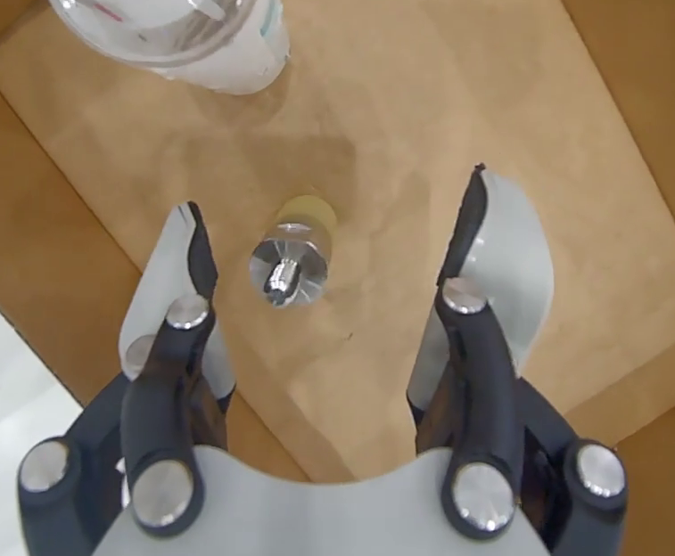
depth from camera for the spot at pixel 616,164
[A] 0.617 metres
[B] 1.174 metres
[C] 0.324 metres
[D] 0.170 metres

[D] 0.170 metres

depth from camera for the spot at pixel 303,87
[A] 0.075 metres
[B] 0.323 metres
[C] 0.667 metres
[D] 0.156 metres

[D] 0.156 metres

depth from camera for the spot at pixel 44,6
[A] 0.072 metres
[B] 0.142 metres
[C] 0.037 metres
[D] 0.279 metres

[B] 0.142 metres

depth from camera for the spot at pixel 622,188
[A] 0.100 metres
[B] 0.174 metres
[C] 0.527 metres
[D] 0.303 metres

[B] 0.174 metres

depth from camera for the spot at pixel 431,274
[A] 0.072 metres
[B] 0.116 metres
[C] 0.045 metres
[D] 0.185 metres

[D] 0.185 metres

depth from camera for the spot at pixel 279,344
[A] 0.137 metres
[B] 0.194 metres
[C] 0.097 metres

[B] 0.194 metres

